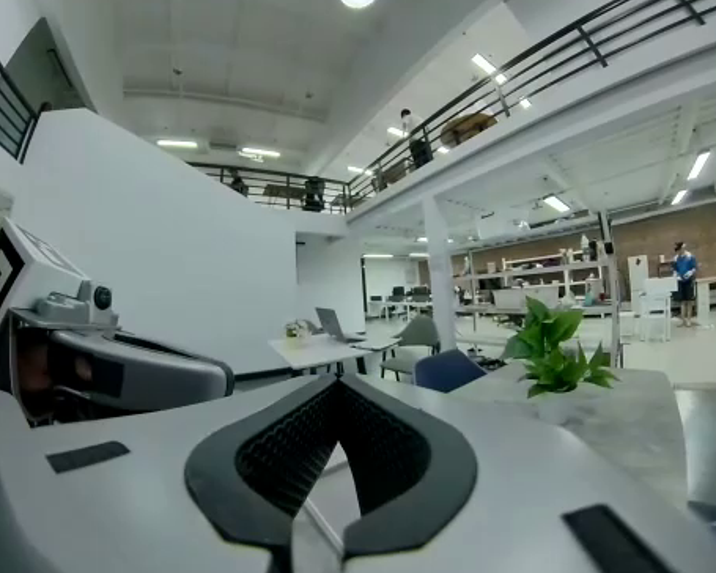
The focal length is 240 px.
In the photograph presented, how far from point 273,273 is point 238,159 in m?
5.90

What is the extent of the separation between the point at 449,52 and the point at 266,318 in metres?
5.98

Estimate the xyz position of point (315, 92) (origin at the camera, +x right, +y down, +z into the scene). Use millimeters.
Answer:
(-1018, -4957, 4810)

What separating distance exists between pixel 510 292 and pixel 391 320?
257.83 inches

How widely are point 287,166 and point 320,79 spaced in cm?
364.2

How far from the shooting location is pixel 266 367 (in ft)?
9.81

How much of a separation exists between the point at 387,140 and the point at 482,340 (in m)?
6.16

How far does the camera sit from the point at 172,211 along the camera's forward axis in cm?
225.4

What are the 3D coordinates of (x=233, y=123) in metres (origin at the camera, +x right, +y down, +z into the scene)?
(-3.443, -4.507, 5.140)

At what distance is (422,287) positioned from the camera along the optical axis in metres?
8.03

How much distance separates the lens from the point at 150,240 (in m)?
2.10

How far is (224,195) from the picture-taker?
2664 millimetres

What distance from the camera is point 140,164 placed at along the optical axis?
1.97 m

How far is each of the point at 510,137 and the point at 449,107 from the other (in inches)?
51.04

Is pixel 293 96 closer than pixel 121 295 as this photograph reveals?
No

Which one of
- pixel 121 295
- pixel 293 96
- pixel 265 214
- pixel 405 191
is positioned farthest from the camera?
pixel 293 96

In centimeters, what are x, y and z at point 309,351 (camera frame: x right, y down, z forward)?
(-30.0, 41.3, 145.5)

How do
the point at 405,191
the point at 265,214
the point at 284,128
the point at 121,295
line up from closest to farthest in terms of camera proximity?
the point at 121,295, the point at 265,214, the point at 405,191, the point at 284,128

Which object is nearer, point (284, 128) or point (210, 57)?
point (210, 57)

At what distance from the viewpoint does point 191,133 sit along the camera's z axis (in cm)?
502.7

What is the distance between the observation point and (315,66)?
4.04 metres

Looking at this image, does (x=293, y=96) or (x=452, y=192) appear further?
(x=293, y=96)

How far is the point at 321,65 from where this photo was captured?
4016 mm
